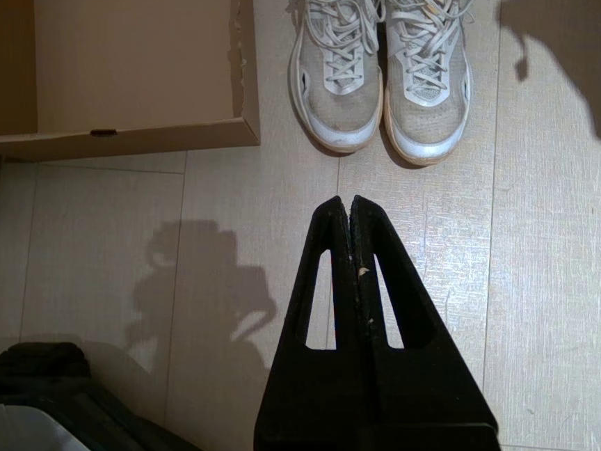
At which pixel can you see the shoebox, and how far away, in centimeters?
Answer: (107,131), 49.4 cm
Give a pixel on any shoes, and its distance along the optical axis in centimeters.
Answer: (422,76), 52.9 cm
